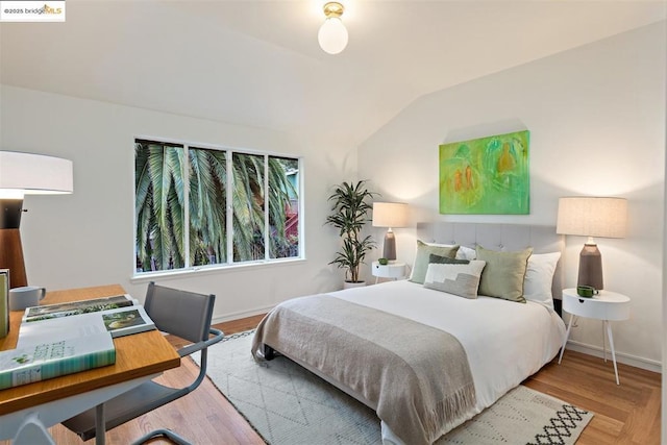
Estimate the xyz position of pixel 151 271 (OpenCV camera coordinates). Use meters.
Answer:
(-1.89, 0.51, 3.57)

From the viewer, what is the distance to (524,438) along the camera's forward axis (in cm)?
185

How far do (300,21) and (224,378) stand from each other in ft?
9.11

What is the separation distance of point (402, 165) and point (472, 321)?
8.55 ft

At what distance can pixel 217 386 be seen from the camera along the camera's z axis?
242 centimetres

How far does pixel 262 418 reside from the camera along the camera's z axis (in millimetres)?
2055

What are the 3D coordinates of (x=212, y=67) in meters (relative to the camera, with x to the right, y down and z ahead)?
(-1.09, -1.40, 3.09)

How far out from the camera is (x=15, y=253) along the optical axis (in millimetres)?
1509

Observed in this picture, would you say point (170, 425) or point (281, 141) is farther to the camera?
point (281, 141)

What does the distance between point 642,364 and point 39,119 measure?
520cm

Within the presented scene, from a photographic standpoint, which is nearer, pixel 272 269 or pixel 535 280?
pixel 535 280

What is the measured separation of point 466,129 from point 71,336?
3771 mm

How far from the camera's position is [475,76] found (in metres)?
3.60

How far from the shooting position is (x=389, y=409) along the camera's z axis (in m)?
1.70

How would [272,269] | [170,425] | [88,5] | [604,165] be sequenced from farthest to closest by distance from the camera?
[272,269]
[604,165]
[88,5]
[170,425]

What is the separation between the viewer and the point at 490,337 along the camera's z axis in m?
2.15

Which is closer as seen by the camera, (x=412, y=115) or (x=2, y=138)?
(x=2, y=138)

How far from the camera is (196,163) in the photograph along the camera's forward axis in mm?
3848

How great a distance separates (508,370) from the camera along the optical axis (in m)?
2.22

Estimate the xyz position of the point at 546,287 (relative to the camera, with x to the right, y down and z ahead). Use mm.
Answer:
(1776, 539, 2859)

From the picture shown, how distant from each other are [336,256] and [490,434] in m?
3.22

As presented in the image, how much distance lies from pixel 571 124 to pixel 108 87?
13.3ft

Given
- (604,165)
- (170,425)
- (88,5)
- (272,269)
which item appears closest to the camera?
(170,425)
